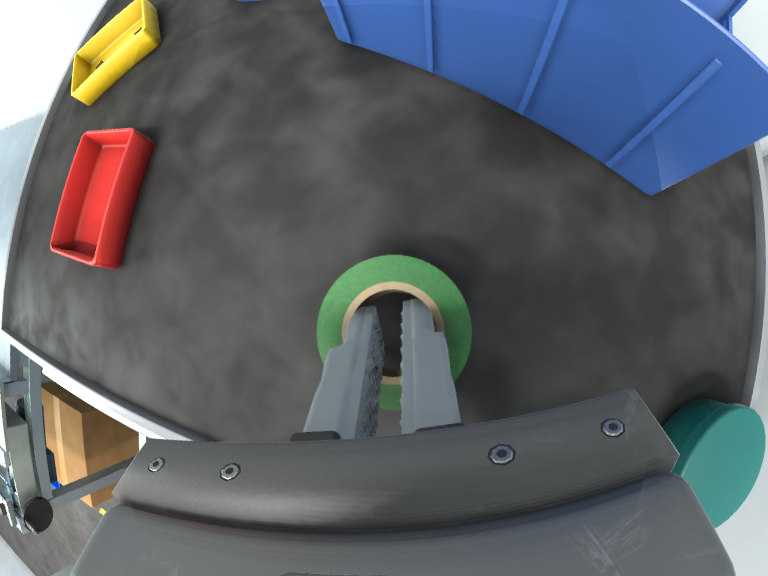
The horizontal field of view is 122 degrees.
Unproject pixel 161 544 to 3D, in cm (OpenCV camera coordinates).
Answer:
(-3.8, 4.4, 4.2)

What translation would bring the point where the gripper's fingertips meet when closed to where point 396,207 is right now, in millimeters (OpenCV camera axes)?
(3, -58, 40)

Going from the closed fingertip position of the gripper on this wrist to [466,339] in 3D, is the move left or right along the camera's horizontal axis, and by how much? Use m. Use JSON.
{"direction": "right", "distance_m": 0.028}

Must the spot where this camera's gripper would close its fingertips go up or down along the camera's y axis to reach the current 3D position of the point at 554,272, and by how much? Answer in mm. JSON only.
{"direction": "up", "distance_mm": 23}

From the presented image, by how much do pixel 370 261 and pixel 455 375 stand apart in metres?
0.056

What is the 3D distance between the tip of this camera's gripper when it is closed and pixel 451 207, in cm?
7.6

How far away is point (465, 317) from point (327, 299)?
0.055 m

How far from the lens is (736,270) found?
159mm

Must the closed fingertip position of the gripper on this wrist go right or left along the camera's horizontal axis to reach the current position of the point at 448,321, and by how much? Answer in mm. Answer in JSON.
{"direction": "right", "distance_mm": 21}

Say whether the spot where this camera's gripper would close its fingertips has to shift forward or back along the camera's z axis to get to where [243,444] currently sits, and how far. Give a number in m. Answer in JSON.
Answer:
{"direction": "back", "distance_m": 0.085}

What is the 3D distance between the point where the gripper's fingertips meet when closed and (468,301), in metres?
0.051

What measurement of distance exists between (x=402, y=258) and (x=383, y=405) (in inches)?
2.33

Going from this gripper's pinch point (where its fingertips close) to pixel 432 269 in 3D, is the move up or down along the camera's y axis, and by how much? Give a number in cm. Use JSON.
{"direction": "up", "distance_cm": 2.2}

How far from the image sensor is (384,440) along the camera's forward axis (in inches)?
2.46

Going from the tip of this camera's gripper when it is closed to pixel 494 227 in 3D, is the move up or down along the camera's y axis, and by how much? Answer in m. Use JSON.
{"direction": "up", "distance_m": 0.047}

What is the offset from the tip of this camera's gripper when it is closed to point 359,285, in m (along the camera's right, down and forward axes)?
(-0.014, -0.016, -0.008)

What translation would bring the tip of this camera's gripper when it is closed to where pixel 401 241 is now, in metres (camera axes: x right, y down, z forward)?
(0.005, -0.040, 0.038)

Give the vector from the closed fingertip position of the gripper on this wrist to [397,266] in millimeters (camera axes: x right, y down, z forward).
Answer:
(1, -23, -10)

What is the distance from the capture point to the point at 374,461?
0.058 m

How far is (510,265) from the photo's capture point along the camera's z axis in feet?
0.596
